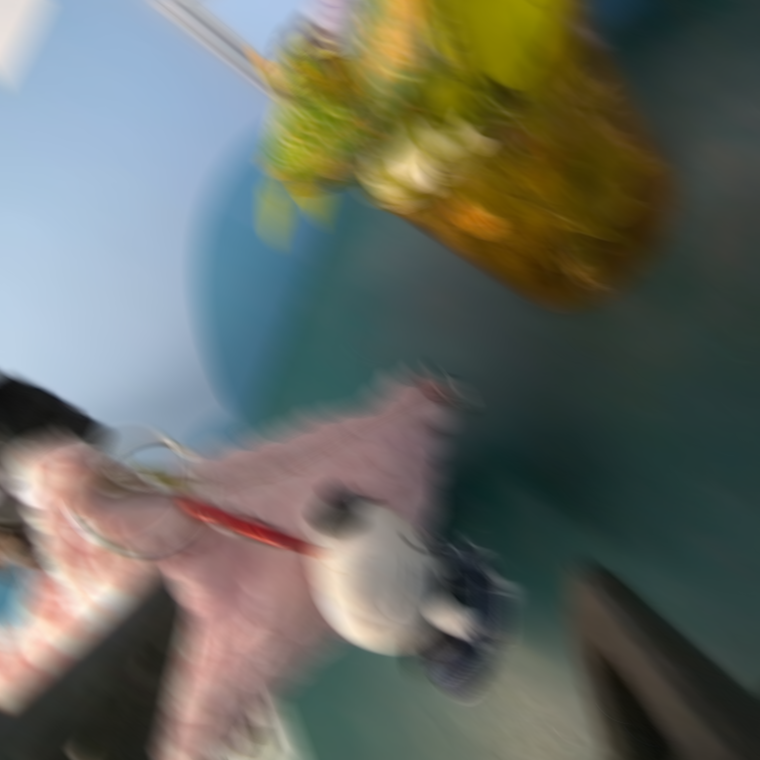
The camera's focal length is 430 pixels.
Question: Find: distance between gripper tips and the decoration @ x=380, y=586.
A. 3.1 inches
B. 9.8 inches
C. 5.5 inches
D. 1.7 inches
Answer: A. 3.1 inches

